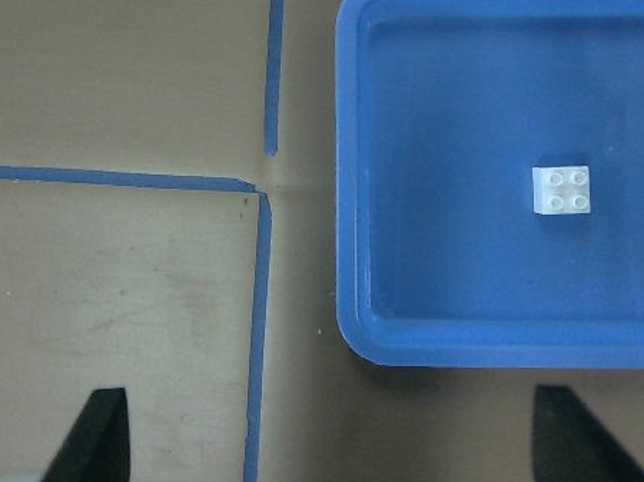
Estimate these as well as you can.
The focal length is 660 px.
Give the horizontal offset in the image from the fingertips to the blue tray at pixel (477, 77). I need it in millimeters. right by 125 mm
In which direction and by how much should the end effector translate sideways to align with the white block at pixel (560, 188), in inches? right by 6.9 in
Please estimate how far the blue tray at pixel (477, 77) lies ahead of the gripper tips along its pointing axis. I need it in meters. ~0.328 m
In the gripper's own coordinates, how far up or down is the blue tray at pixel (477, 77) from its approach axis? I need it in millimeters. up by 77 mm
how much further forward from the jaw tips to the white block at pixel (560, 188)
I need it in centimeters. ~29.6 cm
